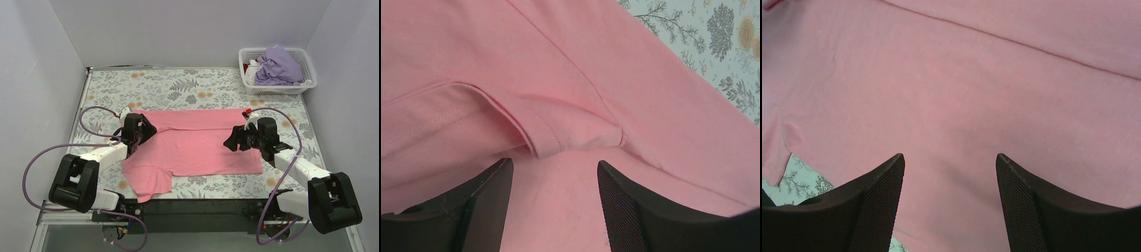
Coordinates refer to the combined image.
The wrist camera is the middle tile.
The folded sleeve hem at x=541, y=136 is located 1.9cm from the end effector's fingertips.
